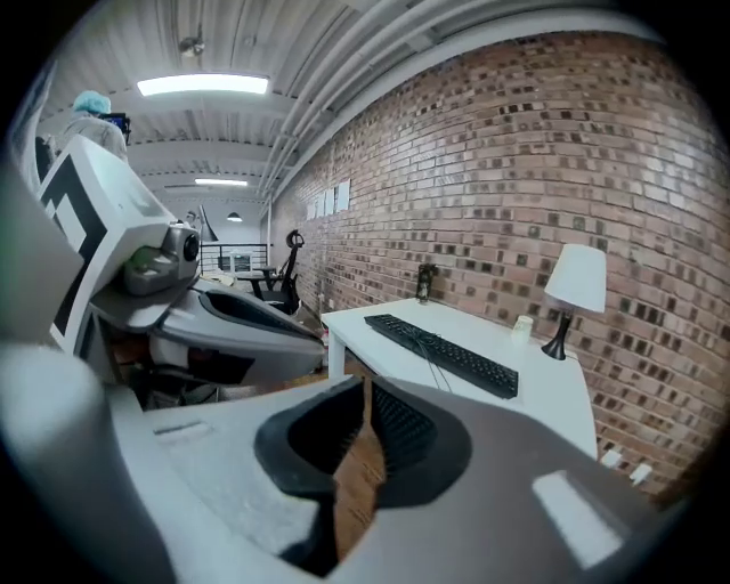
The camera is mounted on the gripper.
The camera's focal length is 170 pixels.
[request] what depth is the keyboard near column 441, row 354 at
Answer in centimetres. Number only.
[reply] 39.0
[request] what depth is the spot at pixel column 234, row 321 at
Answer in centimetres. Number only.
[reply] 7.9
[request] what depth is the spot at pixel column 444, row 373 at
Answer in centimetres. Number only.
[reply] 35.2
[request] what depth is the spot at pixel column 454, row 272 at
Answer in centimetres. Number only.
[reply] 81.6
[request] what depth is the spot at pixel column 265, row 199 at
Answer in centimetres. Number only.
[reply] 429.2
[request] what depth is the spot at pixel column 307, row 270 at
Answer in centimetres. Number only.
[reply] 246.7
